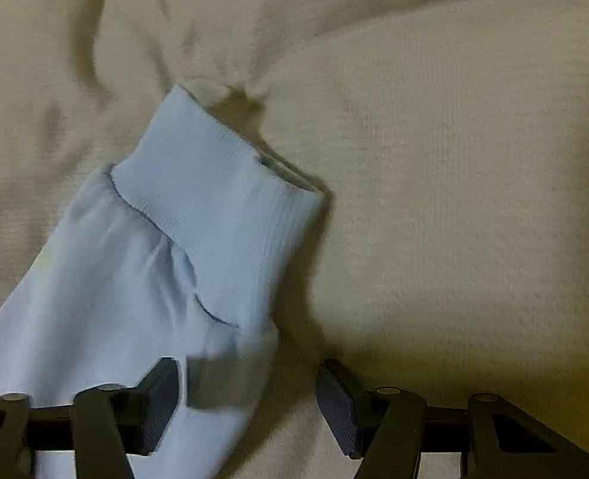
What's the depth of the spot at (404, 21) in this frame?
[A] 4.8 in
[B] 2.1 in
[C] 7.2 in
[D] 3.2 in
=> [A] 4.8 in
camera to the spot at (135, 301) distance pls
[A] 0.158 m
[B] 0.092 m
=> [A] 0.158 m
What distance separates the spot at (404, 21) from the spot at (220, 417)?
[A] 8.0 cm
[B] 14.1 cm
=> [B] 14.1 cm
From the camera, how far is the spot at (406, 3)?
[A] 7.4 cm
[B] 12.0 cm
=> [B] 12.0 cm
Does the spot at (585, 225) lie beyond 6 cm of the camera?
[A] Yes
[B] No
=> [A] Yes
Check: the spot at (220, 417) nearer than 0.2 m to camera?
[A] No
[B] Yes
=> [B] Yes
